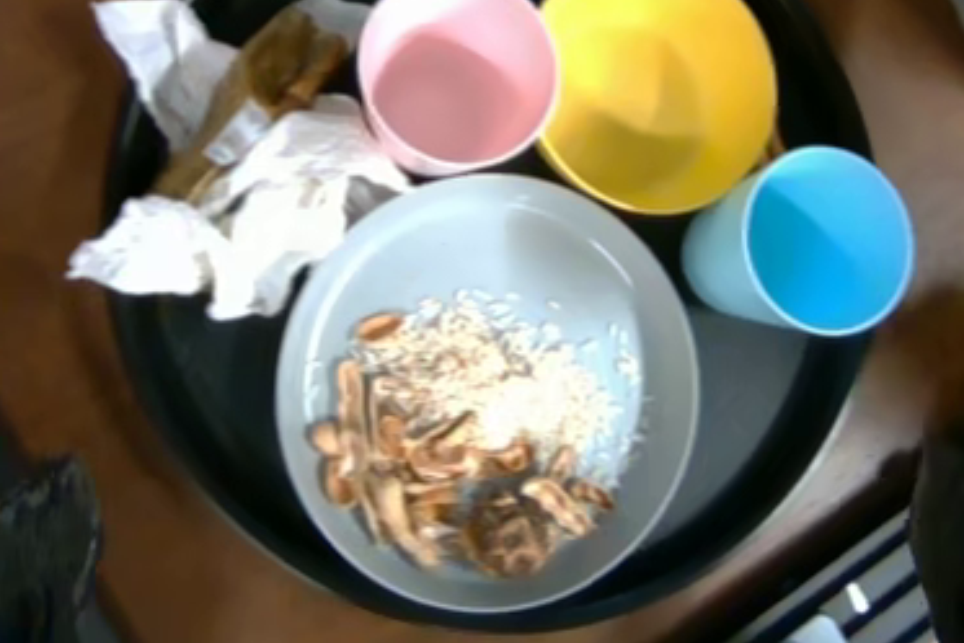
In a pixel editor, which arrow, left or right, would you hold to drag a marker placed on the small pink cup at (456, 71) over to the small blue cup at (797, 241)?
right
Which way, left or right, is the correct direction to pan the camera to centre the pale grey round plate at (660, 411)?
right
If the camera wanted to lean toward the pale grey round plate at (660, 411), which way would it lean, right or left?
right
